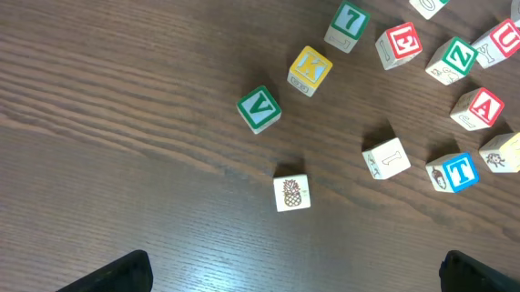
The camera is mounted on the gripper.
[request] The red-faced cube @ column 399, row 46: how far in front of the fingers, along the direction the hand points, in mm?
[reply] 229 mm
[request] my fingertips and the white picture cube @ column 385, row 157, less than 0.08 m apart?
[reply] no
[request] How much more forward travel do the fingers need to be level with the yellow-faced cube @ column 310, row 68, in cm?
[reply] 21 cm
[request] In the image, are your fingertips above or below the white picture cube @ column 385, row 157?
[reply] below
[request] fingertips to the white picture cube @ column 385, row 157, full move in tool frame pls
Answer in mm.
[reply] 85 mm to the right, 43 mm down, 177 mm forward
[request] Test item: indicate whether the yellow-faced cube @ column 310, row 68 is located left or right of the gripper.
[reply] right
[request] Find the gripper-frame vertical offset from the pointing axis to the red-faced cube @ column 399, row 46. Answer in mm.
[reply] 49 mm up
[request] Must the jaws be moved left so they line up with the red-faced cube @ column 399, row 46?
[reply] no
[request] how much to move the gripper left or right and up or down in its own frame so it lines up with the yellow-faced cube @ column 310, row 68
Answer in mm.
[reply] 16 mm to the right, 32 mm up
